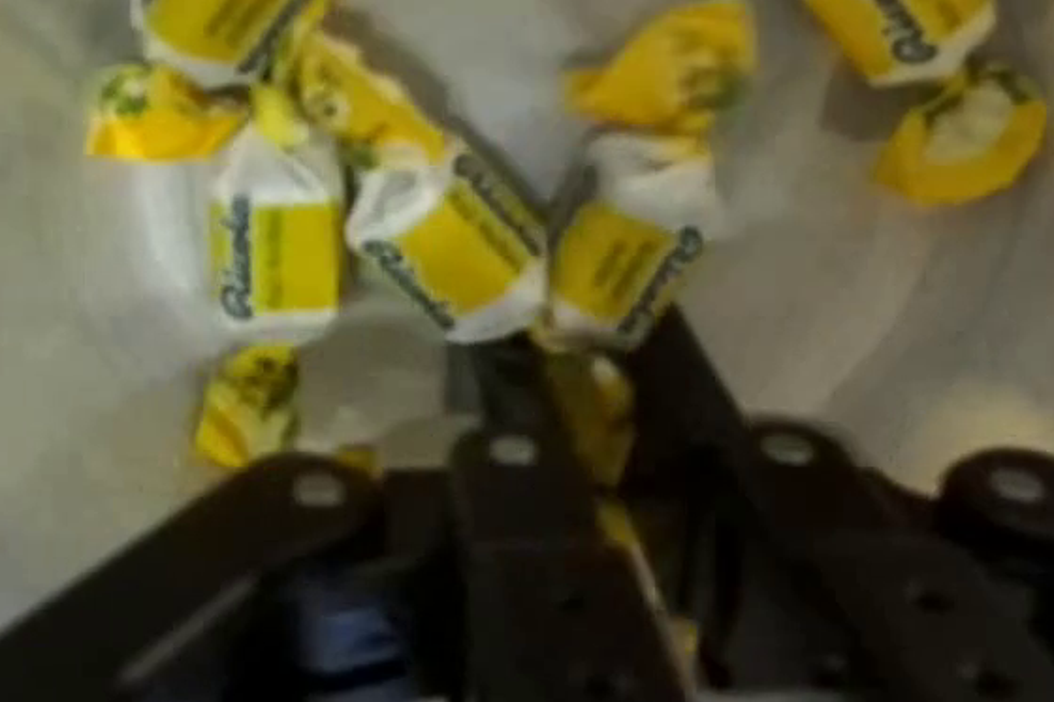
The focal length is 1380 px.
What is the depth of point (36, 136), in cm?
14.5
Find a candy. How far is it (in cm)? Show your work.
Pixel: (964, 145)
Edge pixels: (925, 101), (1009, 185)
Size in the image = √((1009 − 925)² + (185 − 101)²) = 119 px
Real size ≈ 1.3 cm
Depth = focal length × real size / size in the image = 1380 × 1.3 / 119 = 15.1 cm
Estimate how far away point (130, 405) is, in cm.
15.9
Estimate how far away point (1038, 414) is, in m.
0.153
